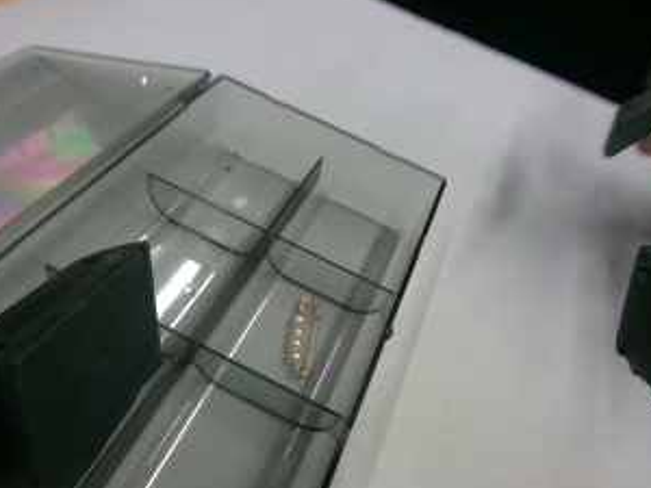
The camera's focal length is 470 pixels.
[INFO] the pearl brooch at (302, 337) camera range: 20.4 cm
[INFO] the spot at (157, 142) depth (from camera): 21.0 cm
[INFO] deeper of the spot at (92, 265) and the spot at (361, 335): The spot at (361, 335)
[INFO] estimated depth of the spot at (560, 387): 22.0 cm
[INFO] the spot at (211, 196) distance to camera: 24.3 cm
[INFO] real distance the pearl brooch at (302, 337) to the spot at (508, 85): 31.1 cm
